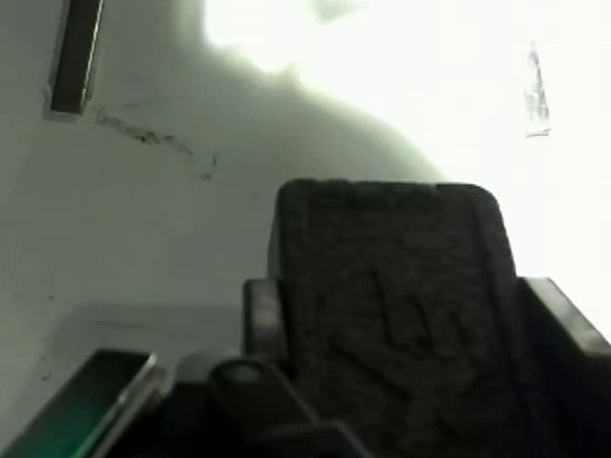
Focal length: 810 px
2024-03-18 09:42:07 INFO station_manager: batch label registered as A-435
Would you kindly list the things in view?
Dark block, gripper parts, pale marked surface, dark strip
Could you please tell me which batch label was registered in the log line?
The registered batch label is A-435.
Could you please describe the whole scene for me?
A dark, rounded-corner block with a worn, textured face sits between gripper parts in front of a pale surface. The surface has some dark scuffs and a bright glare towards the upper right. A narrow dark strip is at the upper left, and something with a green tint is at the lower left.
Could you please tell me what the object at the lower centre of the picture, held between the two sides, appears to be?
A dark grey block, possibly an eraser
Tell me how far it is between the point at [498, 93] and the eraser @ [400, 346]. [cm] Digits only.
12.8
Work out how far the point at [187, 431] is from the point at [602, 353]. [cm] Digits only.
7.0
